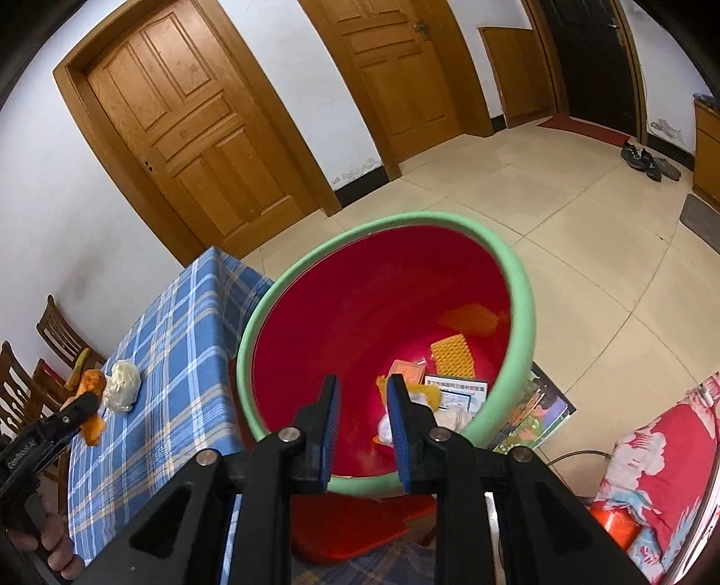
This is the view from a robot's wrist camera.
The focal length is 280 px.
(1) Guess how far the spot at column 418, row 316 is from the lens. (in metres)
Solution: 0.366 m
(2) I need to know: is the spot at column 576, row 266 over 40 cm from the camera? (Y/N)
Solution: Y
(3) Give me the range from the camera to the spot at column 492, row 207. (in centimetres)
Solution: 107.4 cm
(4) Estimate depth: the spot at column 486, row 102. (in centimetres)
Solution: 143.2 cm
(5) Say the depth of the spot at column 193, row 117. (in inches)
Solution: 42.1 in
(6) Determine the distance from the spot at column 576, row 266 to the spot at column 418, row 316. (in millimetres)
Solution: 755 mm
